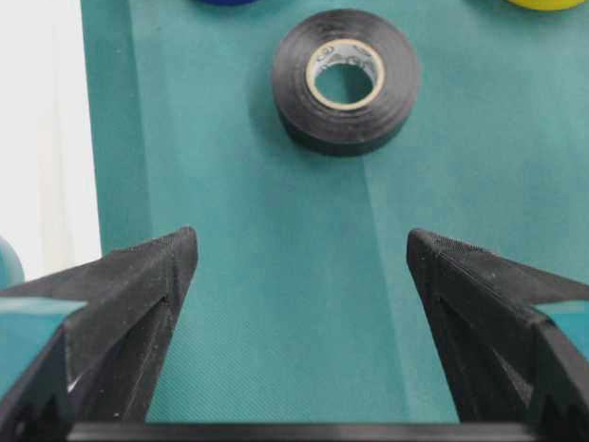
Q1. Give me the range from the camera to the black roll at (x=344, y=80). Roughly is fine. Use a full sentence.
A1. The camera sees the black roll at (x=344, y=80) at a depth of 0.31 meters.

Q2. is pixel (x=389, y=391) nearer to camera compared to pixel (x=134, y=299)
(Y/N)
A2. N

Q3. Camera-to-pixel (x=99, y=83) range? Roughly is fine. Use a full sentence.
A3. The z-distance from the camera to pixel (x=99, y=83) is 0.31 meters.

Q4. Find which of pixel (x=124, y=282) and pixel (x=46, y=223) lies farther from the camera. Use a full sentence.
A4. Measured from the camera, the farther of pixel (x=124, y=282) and pixel (x=46, y=223) is pixel (x=46, y=223).

